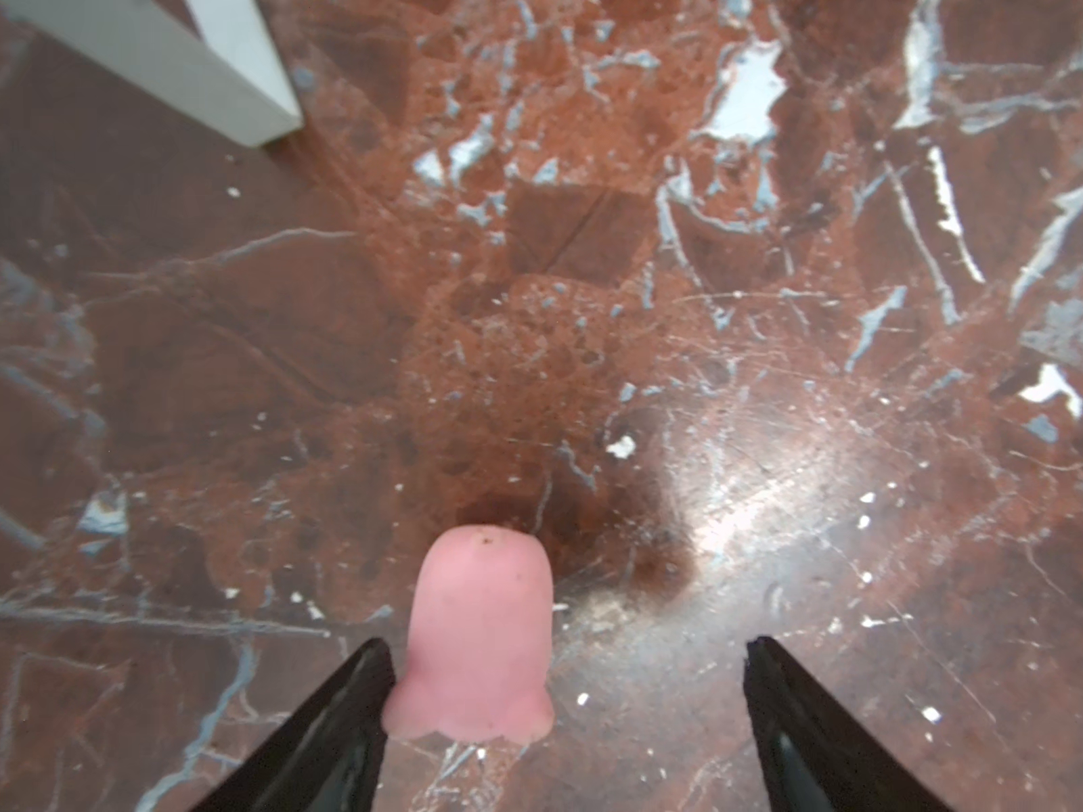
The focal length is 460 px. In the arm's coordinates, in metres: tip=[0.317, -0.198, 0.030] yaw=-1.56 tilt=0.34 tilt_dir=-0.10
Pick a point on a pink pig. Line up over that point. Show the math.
Pink pig: at (476, 633)
Where the gripper would land: (563, 605)
Gap right in the picture ≈ -0.018 m
Gap up in the picture ≈ 0.008 m (measured parallel to the ground, though from here the point appears below the landing spot)
Picture right, in the arm's axes = (cos(yaw), sin(yaw)) = (cos(-1.56), sin(-1.56)) = (0.011, -1.000)
Picture up, in the arm's axes = (-sin(yaw), cos(yaw)) = (1.000, 0.011)
Move = gap right × picture right + gap up × picture up = -0.018 × (0.011, -1.000) + 0.008 × (1.000, 0.011) = (0.008, 0.018) m
New position = tip + move = (0.317, -0.198) + (0.008, 0.018) = (0.325, -0.180) m
Distance to move = √(0.008² + 0.018²) = 0.01970 m
Lined up already (within 0.02 m)? 0.01970 < 0.02, so yes
